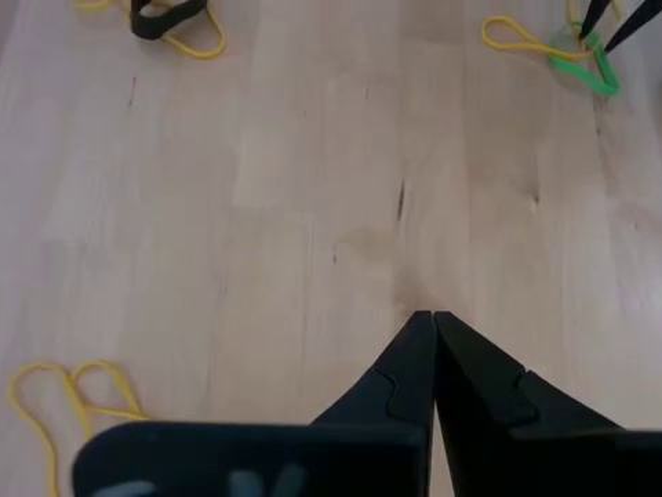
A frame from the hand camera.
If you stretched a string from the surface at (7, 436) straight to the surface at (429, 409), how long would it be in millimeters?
Roughly 234 mm
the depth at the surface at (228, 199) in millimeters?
Roughly 260 mm
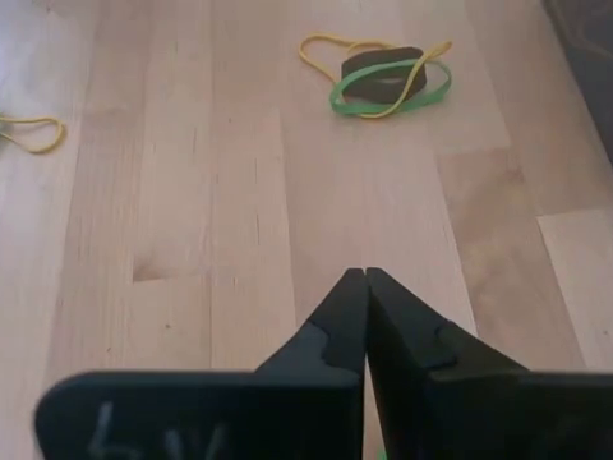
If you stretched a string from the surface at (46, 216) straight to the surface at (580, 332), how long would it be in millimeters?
Roughly 318 mm
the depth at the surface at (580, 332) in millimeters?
Roughly 204 mm
